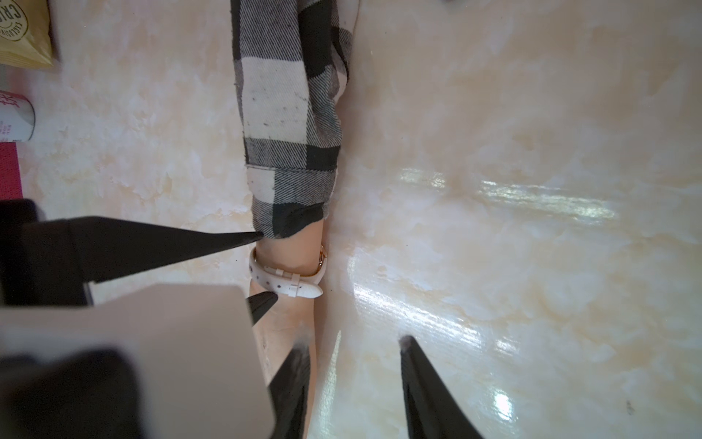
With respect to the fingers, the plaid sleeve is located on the left.
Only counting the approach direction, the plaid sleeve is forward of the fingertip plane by 9cm.
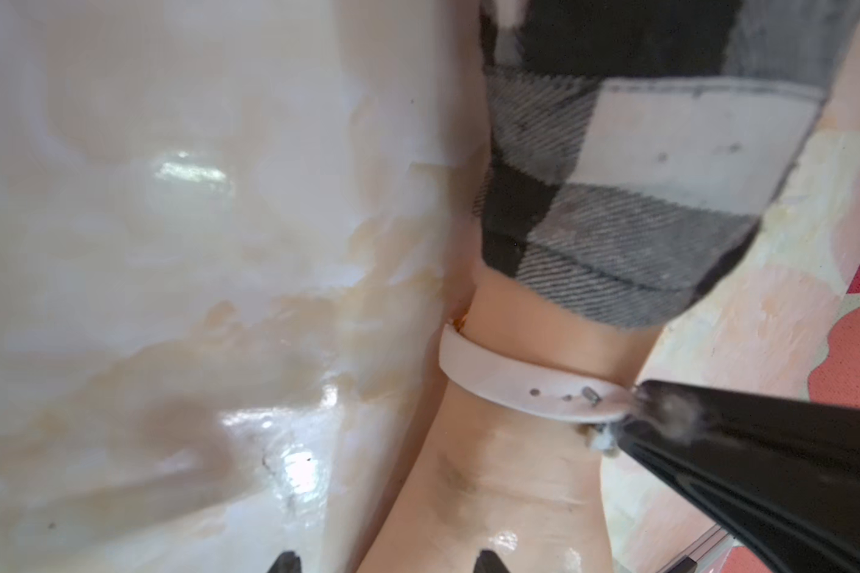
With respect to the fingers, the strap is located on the right.
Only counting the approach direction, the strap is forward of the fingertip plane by 2cm.
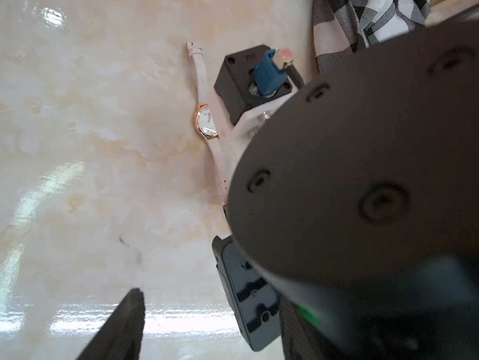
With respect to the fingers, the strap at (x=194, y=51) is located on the left.
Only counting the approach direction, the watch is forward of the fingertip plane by 18cm.
